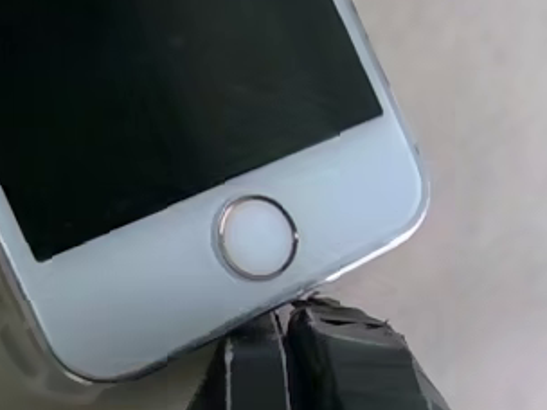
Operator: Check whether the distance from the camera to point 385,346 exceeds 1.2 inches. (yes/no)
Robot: yes
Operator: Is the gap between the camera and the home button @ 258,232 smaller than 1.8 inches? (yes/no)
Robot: no
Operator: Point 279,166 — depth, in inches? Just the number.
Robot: 3.8
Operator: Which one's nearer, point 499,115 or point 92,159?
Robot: point 92,159
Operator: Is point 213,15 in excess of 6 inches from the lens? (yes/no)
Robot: no
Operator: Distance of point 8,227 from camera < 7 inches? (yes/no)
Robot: yes
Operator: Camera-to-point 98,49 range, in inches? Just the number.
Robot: 3.4
